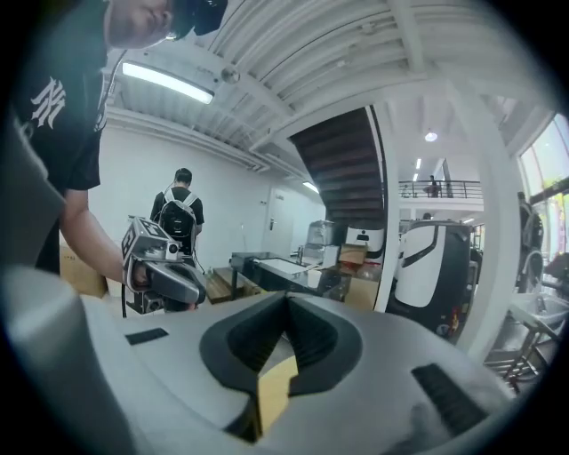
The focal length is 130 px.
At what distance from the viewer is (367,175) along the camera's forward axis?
1.963m

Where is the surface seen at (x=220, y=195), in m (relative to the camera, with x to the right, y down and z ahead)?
(-1.323, -0.622, 2.537)

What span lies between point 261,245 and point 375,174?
2878mm

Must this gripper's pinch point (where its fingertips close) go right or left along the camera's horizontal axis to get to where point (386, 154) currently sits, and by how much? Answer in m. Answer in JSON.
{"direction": "right", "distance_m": 0.933}

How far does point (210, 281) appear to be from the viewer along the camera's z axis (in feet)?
6.824

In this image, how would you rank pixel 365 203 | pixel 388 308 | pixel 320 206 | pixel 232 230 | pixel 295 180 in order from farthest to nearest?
pixel 320 206 → pixel 295 180 → pixel 232 230 → pixel 365 203 → pixel 388 308

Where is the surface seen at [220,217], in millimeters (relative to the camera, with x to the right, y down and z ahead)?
(-1309, -171, 2579)

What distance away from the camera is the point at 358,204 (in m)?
2.516

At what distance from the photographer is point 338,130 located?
5.287 feet

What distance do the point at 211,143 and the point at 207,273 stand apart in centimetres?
243.8

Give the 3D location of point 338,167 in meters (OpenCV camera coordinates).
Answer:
(0.932, -1.025, 2.171)

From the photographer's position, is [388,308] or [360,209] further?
[360,209]

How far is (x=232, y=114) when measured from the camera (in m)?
1.552

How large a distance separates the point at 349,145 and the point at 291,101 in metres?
1.049

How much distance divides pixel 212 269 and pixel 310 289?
248.5cm

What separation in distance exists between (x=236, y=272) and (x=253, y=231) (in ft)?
6.508

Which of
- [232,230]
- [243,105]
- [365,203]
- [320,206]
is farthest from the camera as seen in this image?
[320,206]

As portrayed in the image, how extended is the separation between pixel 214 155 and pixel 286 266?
2589 mm

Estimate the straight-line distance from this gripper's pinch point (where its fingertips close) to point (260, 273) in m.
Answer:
0.886

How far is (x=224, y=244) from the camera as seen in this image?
2.660 m

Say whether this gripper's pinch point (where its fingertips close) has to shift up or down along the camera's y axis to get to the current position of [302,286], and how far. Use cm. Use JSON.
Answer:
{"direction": "down", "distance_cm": 26.7}

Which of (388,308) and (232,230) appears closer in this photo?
(388,308)

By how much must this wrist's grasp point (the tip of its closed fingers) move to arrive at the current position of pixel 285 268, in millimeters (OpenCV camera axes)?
(11, 294, 942)

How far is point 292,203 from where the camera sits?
4.137 metres

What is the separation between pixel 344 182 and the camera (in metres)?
2.332

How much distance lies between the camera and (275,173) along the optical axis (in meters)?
3.566

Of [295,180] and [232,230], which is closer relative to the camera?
[232,230]
